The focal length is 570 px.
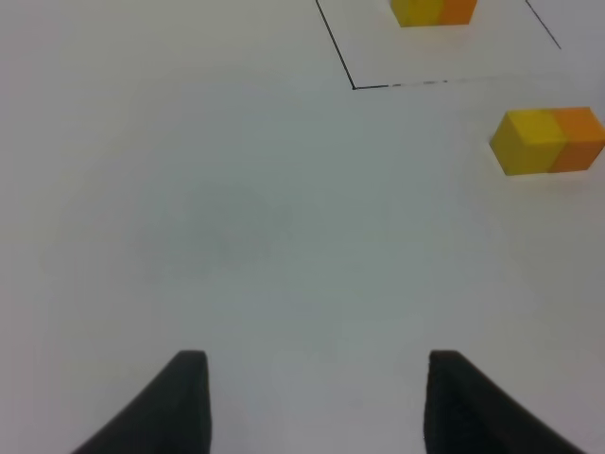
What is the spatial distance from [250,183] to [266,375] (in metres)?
0.162

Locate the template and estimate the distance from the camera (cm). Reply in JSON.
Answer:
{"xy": [424, 55], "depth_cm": 57.5}

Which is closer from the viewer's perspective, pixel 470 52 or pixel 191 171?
pixel 191 171

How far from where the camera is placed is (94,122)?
0.496 metres

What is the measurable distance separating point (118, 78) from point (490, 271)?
1.199ft

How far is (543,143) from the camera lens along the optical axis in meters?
0.457

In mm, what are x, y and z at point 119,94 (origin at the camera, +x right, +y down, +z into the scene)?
(-163, -116, 520)

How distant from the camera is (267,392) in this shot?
1.188ft

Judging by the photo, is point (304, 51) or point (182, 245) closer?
point (182, 245)

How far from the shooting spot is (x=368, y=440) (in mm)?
348

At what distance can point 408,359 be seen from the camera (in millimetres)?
380

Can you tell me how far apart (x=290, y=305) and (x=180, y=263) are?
0.283ft

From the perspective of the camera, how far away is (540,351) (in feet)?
1.277

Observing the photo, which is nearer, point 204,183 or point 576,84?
point 204,183

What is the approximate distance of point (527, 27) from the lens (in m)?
0.610

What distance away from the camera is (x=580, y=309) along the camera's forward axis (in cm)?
41.0

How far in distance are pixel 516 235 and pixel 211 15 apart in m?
0.373

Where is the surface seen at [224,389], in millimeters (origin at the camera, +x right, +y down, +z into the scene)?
(-48, 104, 362)
